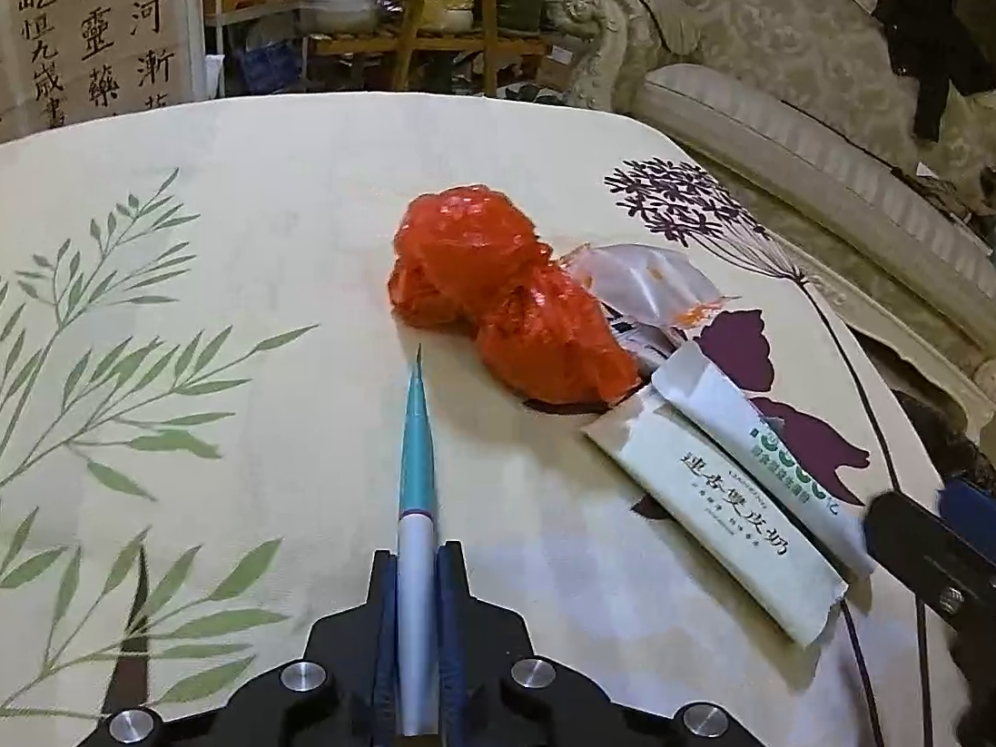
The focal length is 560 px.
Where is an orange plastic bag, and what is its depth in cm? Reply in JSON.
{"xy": [471, 260], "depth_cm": 14.7}
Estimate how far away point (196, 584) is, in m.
0.122
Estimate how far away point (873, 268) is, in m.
1.067
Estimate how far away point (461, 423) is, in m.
0.159
